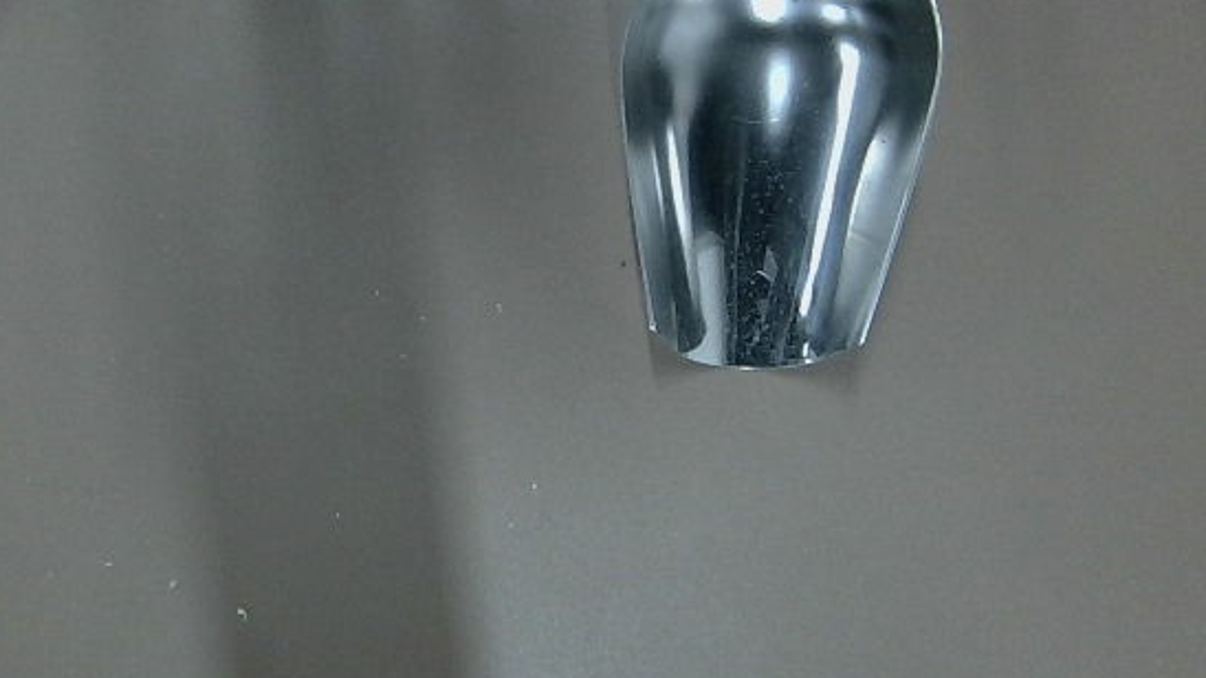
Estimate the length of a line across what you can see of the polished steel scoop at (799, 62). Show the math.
Physical span ~ 9.5 cm
Edge pixels: (621, 62), (938, 62)
Span in the image = 938 - 621 = 317 px
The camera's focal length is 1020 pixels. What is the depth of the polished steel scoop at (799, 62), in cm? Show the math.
Distance from the camera = focal length * physical span / span in the image = 1020 * 9.5 / 317 = 30.6 cm
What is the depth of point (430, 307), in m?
0.355
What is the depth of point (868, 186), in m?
0.316
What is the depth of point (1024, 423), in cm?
34.1
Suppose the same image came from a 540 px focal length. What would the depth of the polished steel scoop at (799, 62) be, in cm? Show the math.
Distance from the camera = focal length * physical span / span in the image = 540 * 9.5 / 317 = 16.2 cm
